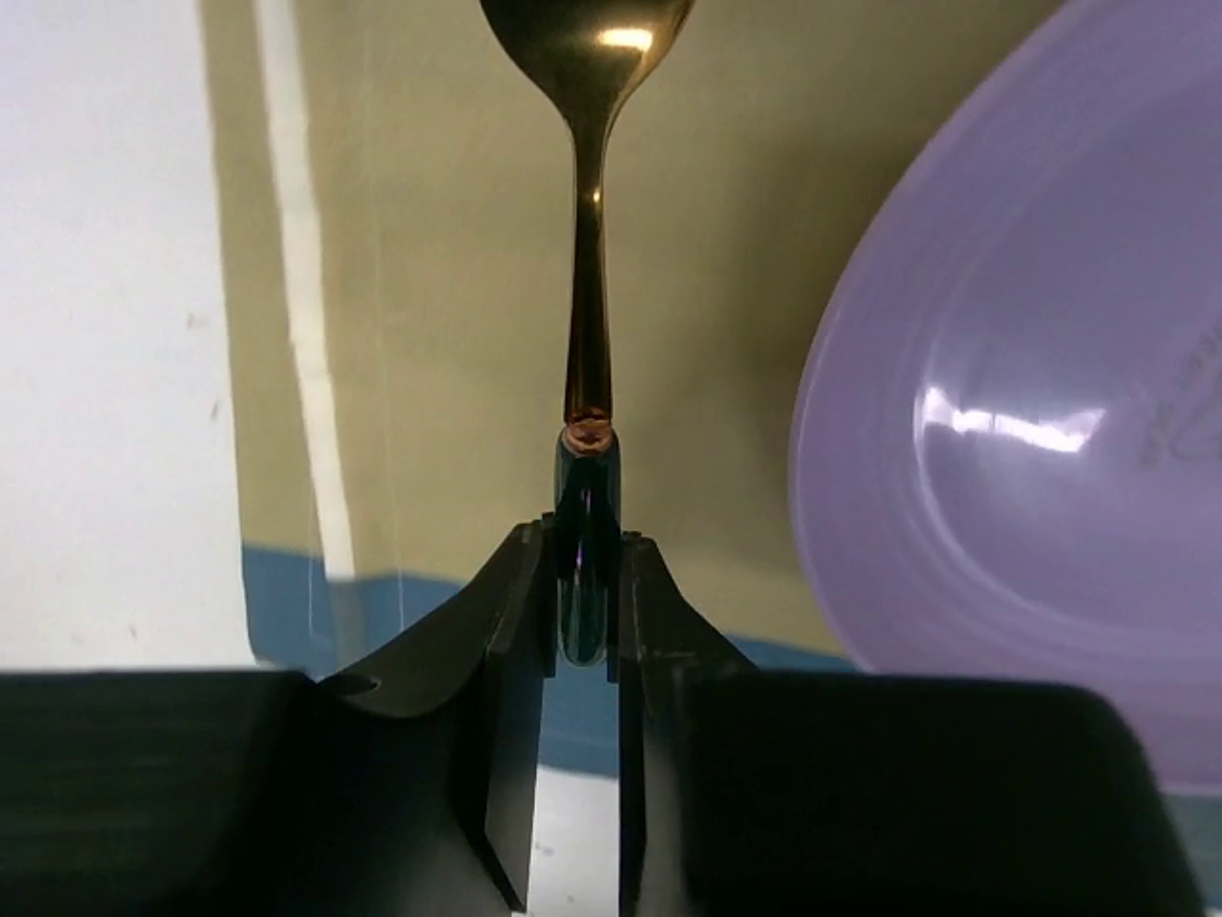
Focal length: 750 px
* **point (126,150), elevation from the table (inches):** 0.0
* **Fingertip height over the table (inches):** 1.6
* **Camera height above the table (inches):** 5.9
